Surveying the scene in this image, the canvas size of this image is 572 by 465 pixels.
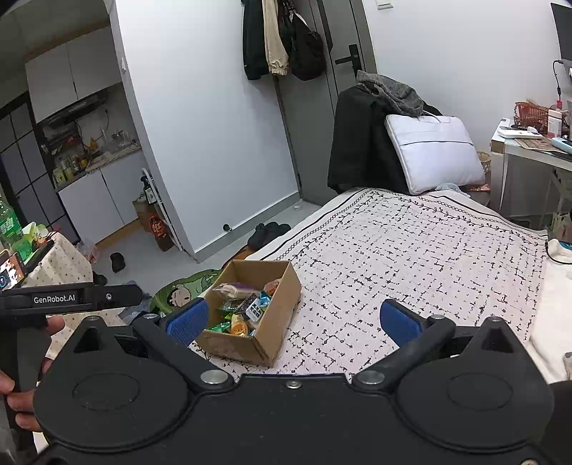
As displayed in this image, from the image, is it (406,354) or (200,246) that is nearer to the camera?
(406,354)

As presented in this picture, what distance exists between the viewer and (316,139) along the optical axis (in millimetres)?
1610

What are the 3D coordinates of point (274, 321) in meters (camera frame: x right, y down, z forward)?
(-0.031, 0.147, 0.443)

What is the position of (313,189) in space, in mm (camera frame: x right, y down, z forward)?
(143, -326, 1868)

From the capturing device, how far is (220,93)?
137.8cm

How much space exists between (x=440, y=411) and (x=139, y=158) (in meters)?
2.679

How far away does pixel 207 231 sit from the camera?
158.8cm

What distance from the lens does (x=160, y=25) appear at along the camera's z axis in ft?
3.203

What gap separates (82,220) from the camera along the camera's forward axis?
6.281 feet

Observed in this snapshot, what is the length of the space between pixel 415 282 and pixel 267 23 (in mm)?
1496

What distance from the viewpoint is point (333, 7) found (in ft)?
3.230

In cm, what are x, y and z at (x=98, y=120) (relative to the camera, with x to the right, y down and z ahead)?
(-205.2, -121.4, 207.1)

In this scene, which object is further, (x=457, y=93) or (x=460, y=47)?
(x=457, y=93)

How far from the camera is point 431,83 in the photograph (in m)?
0.902

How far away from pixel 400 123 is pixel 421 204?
29.2 centimetres

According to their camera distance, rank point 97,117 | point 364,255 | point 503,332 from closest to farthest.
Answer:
point 503,332 < point 364,255 < point 97,117

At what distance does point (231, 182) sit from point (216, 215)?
227 mm

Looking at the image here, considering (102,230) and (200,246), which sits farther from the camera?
(102,230)

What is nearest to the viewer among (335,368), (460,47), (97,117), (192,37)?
(335,368)

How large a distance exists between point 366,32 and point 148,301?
182.4cm

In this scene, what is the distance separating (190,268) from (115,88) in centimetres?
221.6

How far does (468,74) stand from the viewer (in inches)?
29.42

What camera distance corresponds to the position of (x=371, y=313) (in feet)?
1.553
